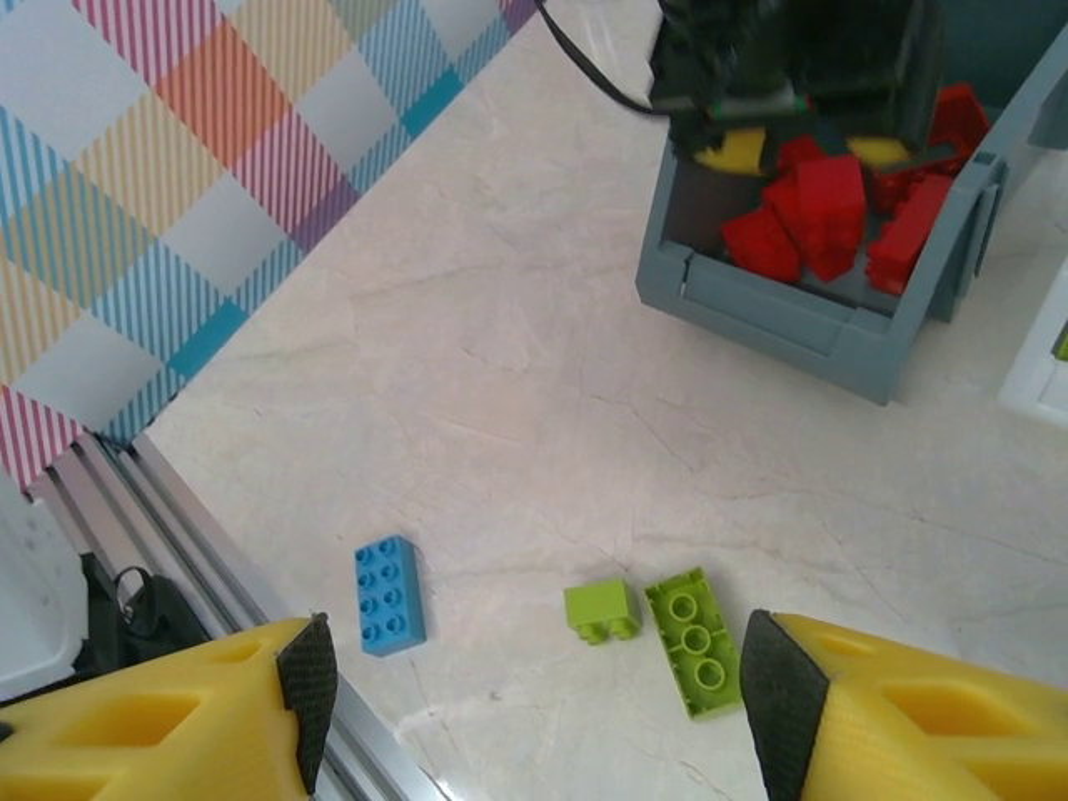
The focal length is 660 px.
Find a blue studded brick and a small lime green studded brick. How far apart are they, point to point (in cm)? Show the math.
Blue studded brick: pixel (387, 593), depth ~ 38.2 cm
Small lime green studded brick: pixel (603, 609), depth ~ 32.0 cm
Offset in the image plane ~ 11.9 cm
Depth offset = 38.2 - 32.0 = 6.2 cm
Distance = sqrt(offset in the image plane**2 + depth offset**2) = sqrt(11.9**2 + 6.2**2) = 13.4 cm
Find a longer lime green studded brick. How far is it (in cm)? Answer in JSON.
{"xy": [693, 641], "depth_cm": 31.2}
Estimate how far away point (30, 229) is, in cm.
50.6
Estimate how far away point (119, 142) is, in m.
0.523
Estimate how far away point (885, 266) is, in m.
0.361
